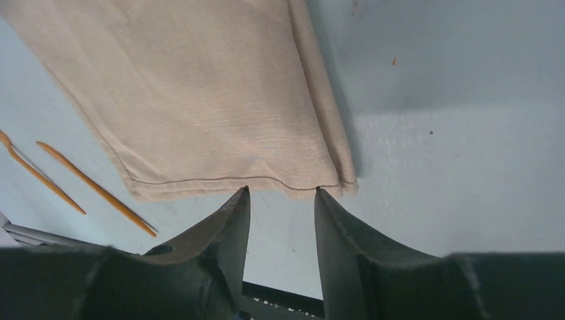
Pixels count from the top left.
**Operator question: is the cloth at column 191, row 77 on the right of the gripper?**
No.

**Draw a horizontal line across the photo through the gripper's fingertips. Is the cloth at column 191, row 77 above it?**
Yes.

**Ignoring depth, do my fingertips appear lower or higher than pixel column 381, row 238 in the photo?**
The fingertips are higher in the photo.

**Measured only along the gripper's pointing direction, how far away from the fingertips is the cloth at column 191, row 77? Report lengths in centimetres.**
It's 8.5 cm.

